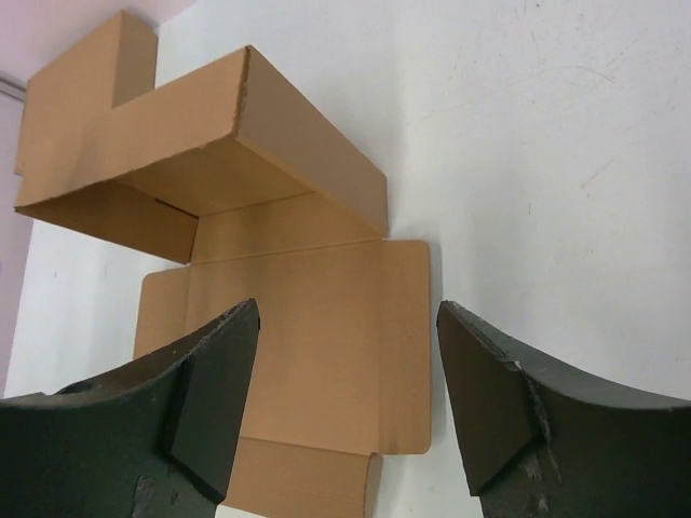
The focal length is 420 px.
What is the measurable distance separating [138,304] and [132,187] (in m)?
0.178

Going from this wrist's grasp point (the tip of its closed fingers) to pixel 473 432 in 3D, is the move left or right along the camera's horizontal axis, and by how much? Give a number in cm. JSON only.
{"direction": "right", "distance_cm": 3.3}

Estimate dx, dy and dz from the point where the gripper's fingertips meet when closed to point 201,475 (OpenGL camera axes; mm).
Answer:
(-32, -31, 55)

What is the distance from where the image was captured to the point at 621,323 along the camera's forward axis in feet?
0.887

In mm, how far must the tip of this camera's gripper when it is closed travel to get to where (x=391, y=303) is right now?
200

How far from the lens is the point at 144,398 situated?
0.228 ft

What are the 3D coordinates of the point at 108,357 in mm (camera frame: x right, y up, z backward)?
(-317, -125, -548)

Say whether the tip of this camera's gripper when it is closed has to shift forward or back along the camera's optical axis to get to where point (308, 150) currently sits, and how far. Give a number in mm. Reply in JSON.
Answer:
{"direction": "forward", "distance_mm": 127}

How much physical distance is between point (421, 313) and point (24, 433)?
0.291 meters

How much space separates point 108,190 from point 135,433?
1.360ft

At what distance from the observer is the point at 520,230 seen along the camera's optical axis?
1.028ft

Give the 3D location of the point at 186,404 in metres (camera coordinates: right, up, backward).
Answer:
(-0.033, -0.029, -0.086)

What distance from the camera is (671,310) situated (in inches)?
10.17

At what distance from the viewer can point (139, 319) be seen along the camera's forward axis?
520mm

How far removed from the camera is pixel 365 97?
415 millimetres

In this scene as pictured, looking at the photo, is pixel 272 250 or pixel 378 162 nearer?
pixel 378 162

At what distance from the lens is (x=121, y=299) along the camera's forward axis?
558mm

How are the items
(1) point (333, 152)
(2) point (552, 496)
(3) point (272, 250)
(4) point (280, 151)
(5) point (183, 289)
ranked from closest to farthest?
(2) point (552, 496), (4) point (280, 151), (1) point (333, 152), (3) point (272, 250), (5) point (183, 289)

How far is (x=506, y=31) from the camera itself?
351 millimetres

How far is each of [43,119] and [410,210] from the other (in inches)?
24.84

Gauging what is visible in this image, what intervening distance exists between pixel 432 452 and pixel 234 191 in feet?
0.974

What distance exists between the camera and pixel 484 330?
0.111 meters

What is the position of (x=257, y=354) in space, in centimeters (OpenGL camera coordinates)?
(-9.2, -9.0, -41.6)

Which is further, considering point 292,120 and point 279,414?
point 279,414

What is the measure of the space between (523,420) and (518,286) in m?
0.248

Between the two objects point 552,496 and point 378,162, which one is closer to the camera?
point 552,496

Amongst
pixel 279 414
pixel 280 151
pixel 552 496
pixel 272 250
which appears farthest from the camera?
pixel 272 250
